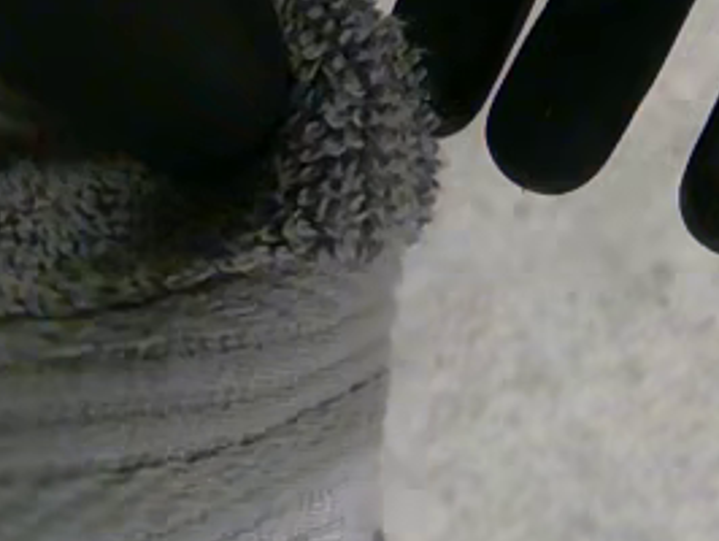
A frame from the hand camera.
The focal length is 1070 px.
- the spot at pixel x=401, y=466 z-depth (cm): 74.9
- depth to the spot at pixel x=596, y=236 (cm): 72.6
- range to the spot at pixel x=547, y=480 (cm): 71.9
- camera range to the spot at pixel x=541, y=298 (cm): 73.3
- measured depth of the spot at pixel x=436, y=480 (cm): 74.2
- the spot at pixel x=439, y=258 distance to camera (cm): 75.8
